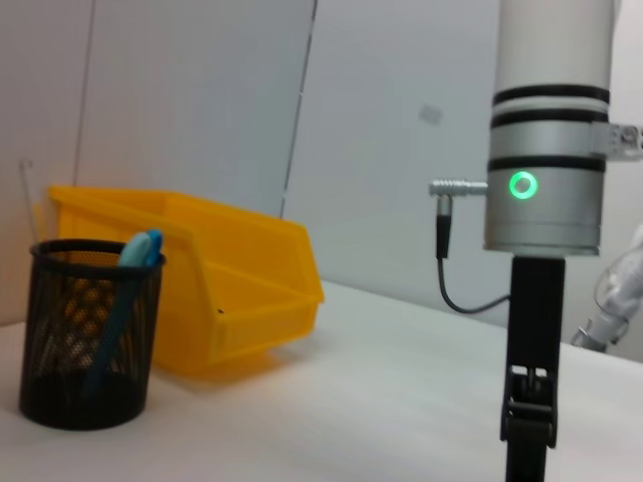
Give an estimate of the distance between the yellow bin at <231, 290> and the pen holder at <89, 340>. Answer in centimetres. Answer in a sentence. The pen holder at <89, 340> lies at a distance from the yellow bin at <231, 290> of about 23.0cm.
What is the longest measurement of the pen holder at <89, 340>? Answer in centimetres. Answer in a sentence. The longest measurement of the pen holder at <89, 340> is around 13.0cm.
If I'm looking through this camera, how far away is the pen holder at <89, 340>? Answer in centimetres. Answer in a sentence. The camera sees the pen holder at <89, 340> at a depth of 37.3cm.
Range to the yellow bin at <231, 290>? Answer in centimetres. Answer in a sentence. Seen from the camera, the yellow bin at <231, 290> lies at a depth of 59.6cm.
